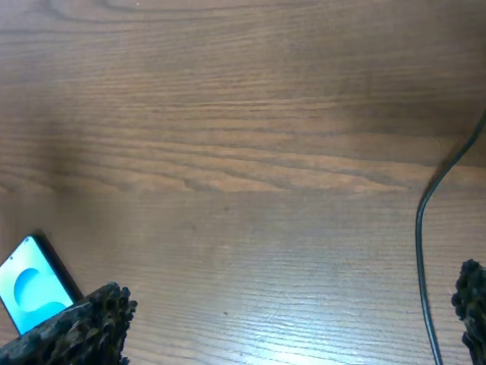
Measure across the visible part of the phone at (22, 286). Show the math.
True span ≈ 7.9 cm
Edge pixels: (1, 299), (61, 263)
Apparent span = √((61 − 1)² + (299 − 263)²) = 70 px
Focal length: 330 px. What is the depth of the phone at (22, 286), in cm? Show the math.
Depth = focal length × true span ÷ apparent span = 330 × 7.9 ÷ 70 = 37.2 cm
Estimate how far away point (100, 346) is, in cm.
8.6
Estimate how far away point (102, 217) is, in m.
0.35
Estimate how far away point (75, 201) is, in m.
0.36
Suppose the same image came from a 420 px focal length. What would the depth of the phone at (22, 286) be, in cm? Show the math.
Depth = focal length × true span ÷ apparent span = 420 × 7.9 ÷ 70 = 47.4 cm
